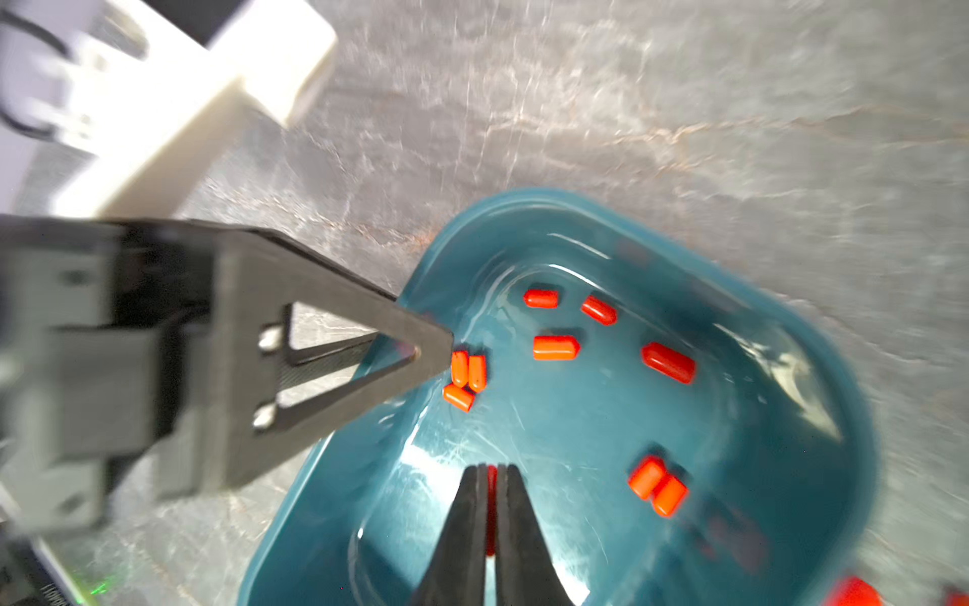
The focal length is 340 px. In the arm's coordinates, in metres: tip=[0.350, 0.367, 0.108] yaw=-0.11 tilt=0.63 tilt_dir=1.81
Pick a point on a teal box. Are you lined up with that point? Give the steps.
Teal box: pixel (577, 419)
Spot straight below the gripper: (529, 419)
Offset right in the picture ~ 0.026 m
Offset up in the picture ~ 0.001 m
Picture right, in the arm's axes = (cos(yaw), sin(yaw)) = (cos(-0.11), sin(-0.11)) = (0.994, -0.110)
Picture up, in the arm's axes = (-sin(yaw), cos(yaw)) = (0.110, 0.994)
Move = offset right * picture right + offset up * picture up = 0.026 * (0.994, -0.110) + 0.001 * (0.110, 0.994) = (0.026, -0.002) m
New position = tip + move = (0.350, 0.367) + (0.026, -0.002) = (0.376, 0.365) m
Distance to move = sqrt(0.026**2 + (-0.002)**2) = 0.026 m
Lined up (within 0.02 m)? 0.026 >= 0.02, so no
